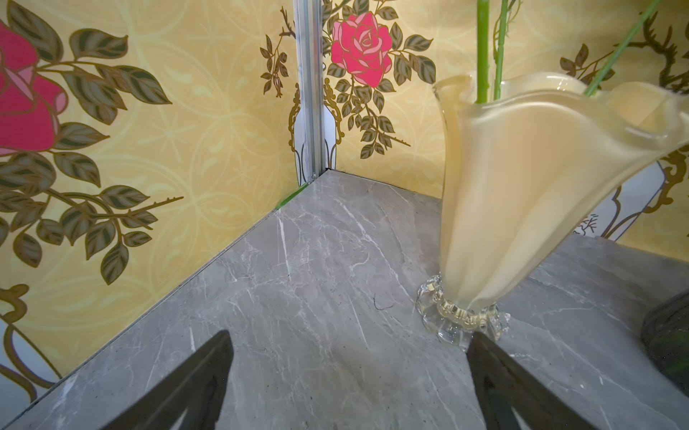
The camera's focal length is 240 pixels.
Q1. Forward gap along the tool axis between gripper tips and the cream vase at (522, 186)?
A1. 3.0 inches from the fingertips.

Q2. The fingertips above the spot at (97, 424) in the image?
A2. Yes.

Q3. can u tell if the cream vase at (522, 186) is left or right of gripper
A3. The answer is right.

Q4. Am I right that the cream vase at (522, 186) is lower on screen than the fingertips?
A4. No.

